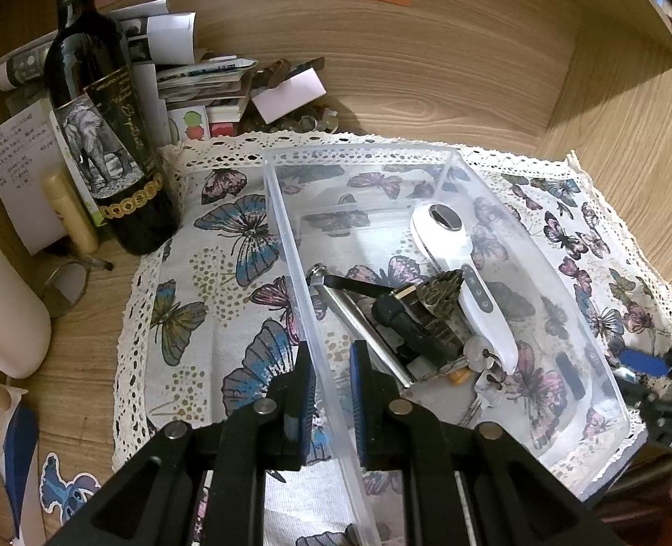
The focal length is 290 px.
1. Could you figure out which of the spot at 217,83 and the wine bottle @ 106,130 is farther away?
spot at 217,83
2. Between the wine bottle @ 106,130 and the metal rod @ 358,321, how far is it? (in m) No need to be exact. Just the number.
0.22
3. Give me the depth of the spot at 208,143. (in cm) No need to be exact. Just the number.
24
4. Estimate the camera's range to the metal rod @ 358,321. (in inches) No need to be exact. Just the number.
7
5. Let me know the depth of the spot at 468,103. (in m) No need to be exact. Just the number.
0.36
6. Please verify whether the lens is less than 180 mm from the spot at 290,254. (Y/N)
Y
